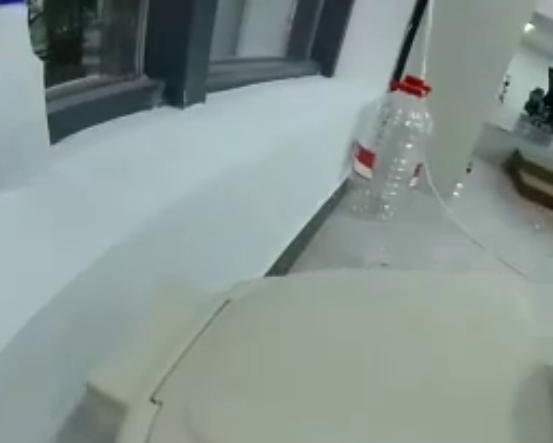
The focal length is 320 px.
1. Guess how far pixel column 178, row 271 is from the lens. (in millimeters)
447 mm.
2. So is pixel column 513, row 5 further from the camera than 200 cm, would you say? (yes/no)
No.
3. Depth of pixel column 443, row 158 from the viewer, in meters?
1.374 m.
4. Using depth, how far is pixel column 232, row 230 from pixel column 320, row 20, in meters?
1.228 m.
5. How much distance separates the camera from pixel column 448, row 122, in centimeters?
130.0 cm.
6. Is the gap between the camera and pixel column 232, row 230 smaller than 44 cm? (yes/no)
No.
